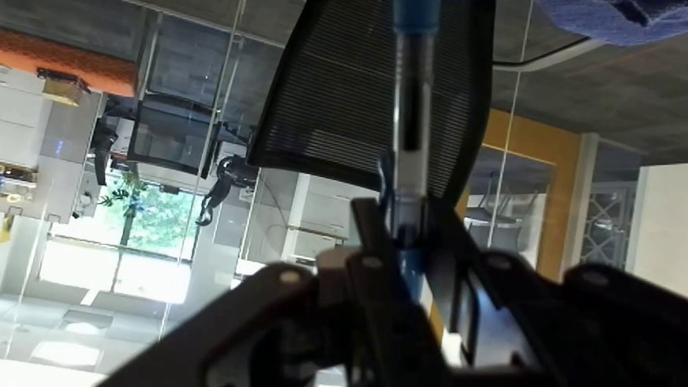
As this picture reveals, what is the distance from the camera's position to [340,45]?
0.997 meters

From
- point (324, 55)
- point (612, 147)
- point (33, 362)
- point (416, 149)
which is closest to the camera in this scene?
point (416, 149)

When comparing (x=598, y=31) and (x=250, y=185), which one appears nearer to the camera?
(x=598, y=31)

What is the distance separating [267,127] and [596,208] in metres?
4.069

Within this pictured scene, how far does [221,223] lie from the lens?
524.6 centimetres

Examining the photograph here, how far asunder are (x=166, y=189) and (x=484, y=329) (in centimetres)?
526.4

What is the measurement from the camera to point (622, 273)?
0.127 meters

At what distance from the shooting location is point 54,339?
4.484 meters

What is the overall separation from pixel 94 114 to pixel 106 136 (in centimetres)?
27.8

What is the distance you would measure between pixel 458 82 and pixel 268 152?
0.413 meters

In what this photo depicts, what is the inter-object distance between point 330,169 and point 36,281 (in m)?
4.745

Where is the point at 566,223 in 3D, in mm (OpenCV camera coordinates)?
(1610, 211, 4389)

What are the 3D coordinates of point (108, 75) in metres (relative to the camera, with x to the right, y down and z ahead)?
(-1.346, -0.674, 3.185)

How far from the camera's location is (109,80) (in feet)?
10.515

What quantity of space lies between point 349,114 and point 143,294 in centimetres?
462.7

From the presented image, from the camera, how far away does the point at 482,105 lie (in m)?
1.209

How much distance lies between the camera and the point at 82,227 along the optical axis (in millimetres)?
4995

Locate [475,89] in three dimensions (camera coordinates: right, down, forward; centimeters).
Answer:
(26.4, -21.2, 119.7)

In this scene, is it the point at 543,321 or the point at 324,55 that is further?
the point at 324,55

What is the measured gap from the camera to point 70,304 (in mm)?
5036

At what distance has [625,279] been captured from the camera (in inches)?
4.91

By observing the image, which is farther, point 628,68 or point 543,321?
point 628,68

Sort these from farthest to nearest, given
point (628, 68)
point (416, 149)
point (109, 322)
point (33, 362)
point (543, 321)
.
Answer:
point (109, 322)
point (33, 362)
point (628, 68)
point (416, 149)
point (543, 321)
